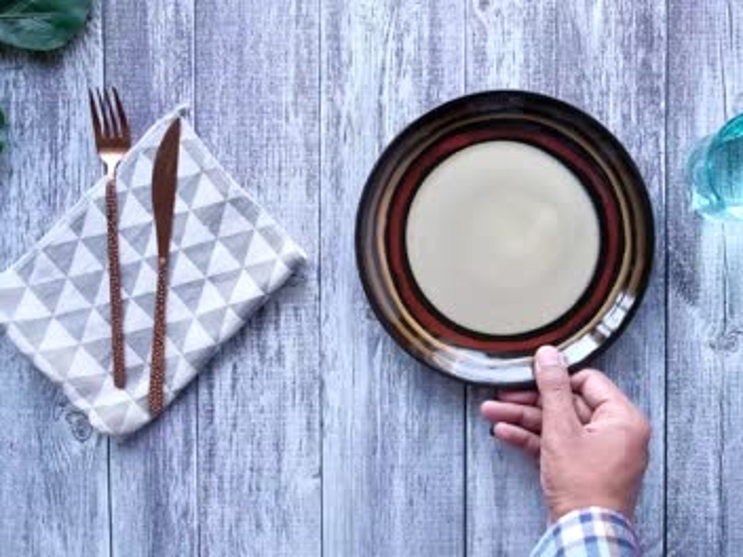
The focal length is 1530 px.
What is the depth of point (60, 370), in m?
1.08
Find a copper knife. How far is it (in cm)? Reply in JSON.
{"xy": [163, 252], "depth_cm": 106.8}
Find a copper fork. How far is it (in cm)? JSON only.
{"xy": [112, 157], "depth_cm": 107.7}
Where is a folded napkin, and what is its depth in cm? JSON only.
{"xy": [199, 281], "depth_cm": 107.5}
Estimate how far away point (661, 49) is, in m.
1.08
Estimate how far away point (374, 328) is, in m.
1.09
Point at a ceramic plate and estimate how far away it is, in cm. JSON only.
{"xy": [503, 237], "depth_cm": 106.3}
